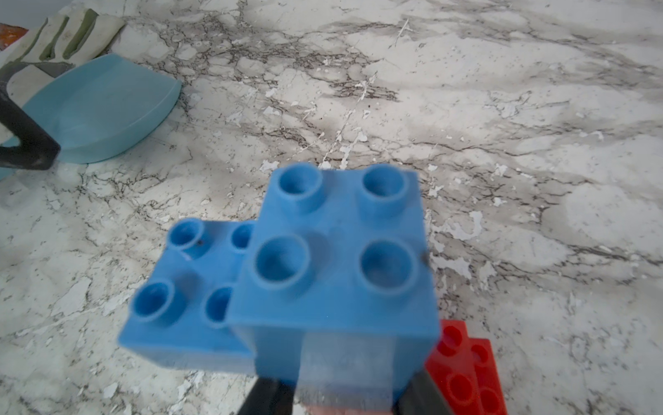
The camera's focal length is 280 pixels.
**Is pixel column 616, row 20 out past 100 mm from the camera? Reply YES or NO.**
YES

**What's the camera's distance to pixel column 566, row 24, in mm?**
About 259 mm from the camera.

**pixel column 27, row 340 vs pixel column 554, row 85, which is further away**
I'd go with pixel column 554, row 85.

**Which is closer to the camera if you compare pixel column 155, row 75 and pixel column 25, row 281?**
Pixel column 25, row 281.

